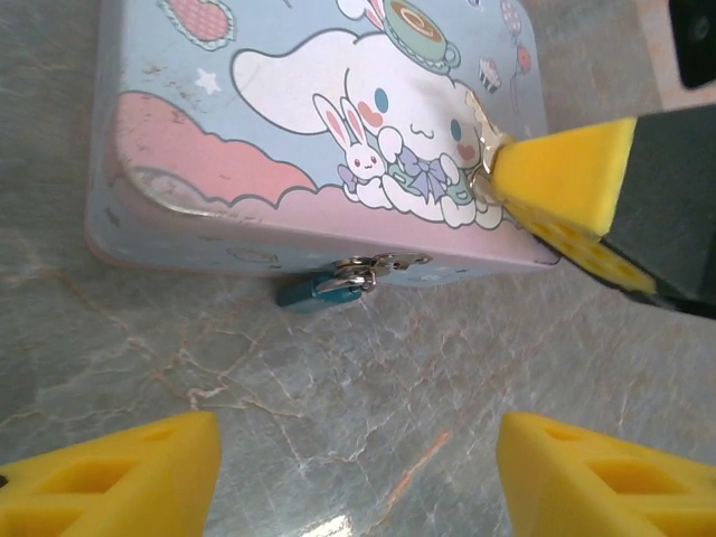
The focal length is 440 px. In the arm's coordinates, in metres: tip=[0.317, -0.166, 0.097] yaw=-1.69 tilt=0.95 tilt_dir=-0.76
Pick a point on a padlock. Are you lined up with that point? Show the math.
Padlock: pixel (324, 291)
Spot straight below the gripper: (209, 415)
Offset right in the picture ≈ 0.028 m
Offset up in the picture ≈ 0.044 m
Picture right, in the arm's axes = (cos(yaw), sin(yaw)) = (cos(-1.69), sin(-1.69)) = (-0.119, -0.993)
Picture up, in the arm's axes = (-sin(yaw), cos(yaw)) = (0.993, -0.119)
Move = offset right × picture right + offset up × picture up = 0.028 × (-0.119, -0.993) + 0.044 × (0.993, -0.119) = (0.040, -0.033) m
Target = tip + move = (0.317, -0.166) + (0.040, -0.033) = (0.357, -0.199) m
Distance to move = √(0.040² + (-0.033)²) = 0.052 m
Lined up (within 0.02 m)? 0.052 ≥ 0.02, so no
